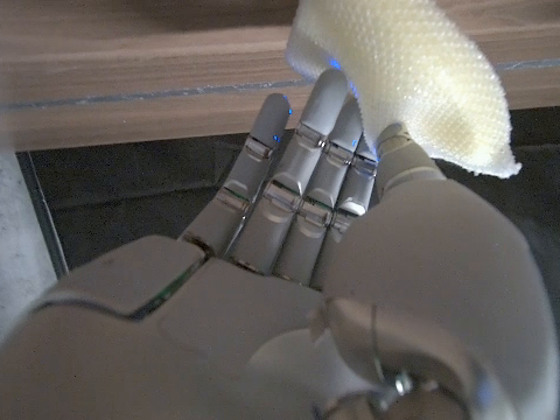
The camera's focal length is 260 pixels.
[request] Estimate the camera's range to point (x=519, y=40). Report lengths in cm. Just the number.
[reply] 19.5
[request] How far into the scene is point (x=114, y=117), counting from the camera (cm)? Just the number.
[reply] 34.4
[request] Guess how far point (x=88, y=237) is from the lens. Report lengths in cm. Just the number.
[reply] 58.7
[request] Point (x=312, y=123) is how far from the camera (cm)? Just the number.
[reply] 11.6
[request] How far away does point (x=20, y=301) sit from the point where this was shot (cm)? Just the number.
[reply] 55.8
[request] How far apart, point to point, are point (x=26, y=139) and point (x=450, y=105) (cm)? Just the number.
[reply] 57.5
